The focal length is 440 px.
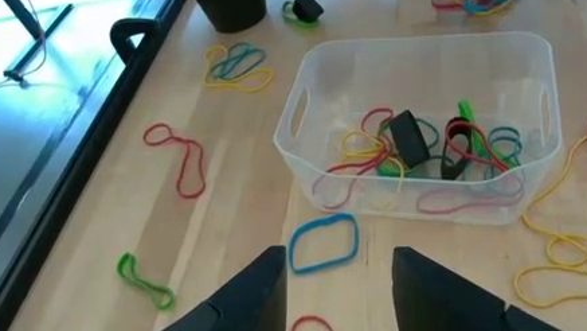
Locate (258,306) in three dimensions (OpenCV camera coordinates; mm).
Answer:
(-6, 23, 71)

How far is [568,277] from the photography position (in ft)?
0.967

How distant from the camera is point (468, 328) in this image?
0.066 metres

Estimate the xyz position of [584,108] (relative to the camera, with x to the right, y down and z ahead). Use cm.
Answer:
(25.6, -5.0, 38.8)

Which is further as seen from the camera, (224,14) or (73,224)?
(224,14)

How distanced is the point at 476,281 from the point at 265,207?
0.607ft

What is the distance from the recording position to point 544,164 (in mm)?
272

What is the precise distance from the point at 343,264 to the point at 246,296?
275mm

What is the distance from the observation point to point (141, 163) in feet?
1.566

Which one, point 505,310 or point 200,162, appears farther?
point 200,162

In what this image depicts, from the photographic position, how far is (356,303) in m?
0.317

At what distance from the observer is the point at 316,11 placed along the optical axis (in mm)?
566

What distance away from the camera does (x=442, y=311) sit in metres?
0.074

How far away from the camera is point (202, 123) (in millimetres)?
499

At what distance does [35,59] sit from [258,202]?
9.443 feet

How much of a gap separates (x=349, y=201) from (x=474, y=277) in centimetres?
10.9

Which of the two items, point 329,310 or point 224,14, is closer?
point 329,310
